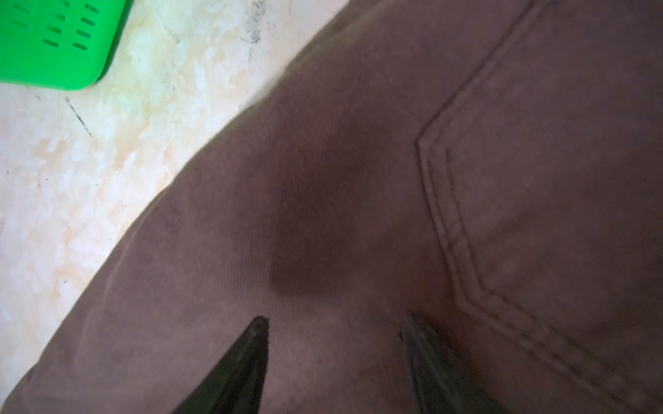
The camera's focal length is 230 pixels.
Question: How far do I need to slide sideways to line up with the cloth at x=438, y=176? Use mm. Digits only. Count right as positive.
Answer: 43

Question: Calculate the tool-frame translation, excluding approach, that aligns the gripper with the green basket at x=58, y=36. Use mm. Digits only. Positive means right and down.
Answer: [-159, -109]

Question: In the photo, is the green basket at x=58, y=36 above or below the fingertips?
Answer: Above

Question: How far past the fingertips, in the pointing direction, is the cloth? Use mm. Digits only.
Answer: 29

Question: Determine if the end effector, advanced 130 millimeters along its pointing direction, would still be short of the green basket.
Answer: No

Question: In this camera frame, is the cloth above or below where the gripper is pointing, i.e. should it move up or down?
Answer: up

